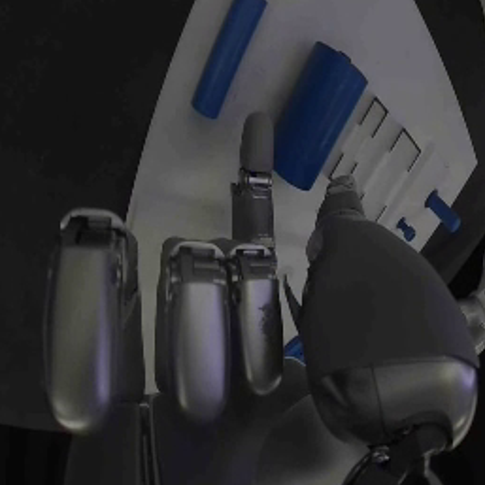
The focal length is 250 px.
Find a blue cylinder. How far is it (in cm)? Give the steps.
Position in the image: (331, 87)
Edges: (287, 104), (341, 131)
Apparent span = √((341 - 287)² + (131 - 104)²) = 60 px
True span ≈ 3.0 cm
Distance = focal length × true span / apparent span = 250 × 3.0 / 60 = 12.5 cm
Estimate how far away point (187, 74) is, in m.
0.11
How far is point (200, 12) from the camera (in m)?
0.10
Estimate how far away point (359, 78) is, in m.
0.12
